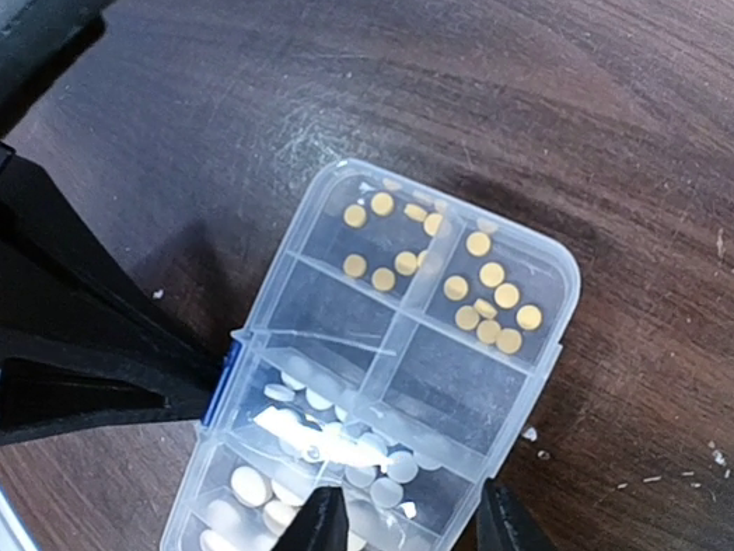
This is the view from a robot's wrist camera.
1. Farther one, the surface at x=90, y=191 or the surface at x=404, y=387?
surface at x=90, y=191
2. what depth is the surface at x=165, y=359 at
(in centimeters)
10.7
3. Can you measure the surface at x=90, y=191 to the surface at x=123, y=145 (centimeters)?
2.5
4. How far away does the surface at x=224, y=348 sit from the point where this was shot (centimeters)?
13.7
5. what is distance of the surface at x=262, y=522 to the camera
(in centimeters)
11.3
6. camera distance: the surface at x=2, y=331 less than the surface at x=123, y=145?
Yes.
